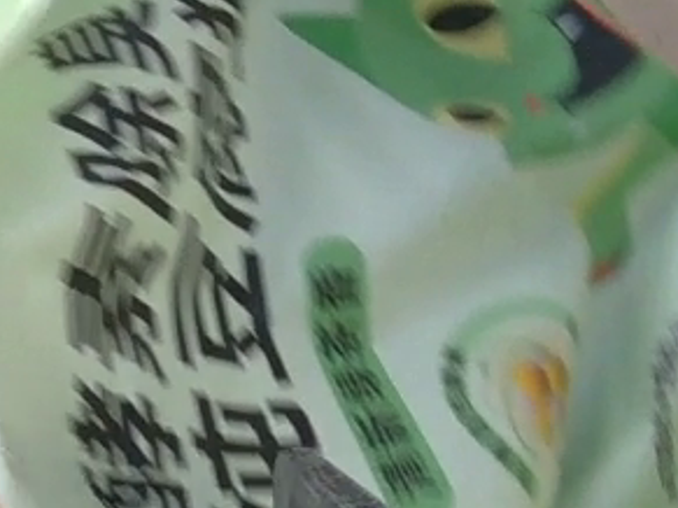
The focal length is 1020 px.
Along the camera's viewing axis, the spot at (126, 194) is 16.5cm out.
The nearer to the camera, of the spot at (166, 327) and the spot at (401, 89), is the spot at (166, 327).
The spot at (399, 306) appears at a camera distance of 19.3cm.
